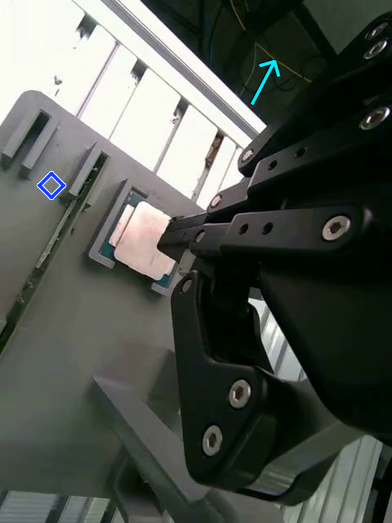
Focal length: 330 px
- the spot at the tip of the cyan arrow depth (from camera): 54.4 inches
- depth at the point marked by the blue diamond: 7.6 inches
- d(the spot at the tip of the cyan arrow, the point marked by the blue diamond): 59.3 inches
